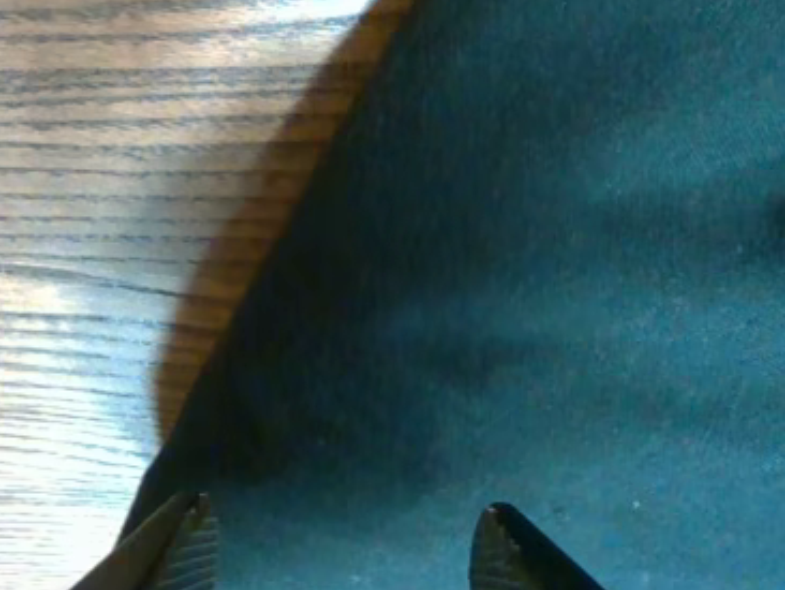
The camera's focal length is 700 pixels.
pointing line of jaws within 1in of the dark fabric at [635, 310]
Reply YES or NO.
NO

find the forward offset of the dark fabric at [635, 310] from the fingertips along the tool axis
0.066m

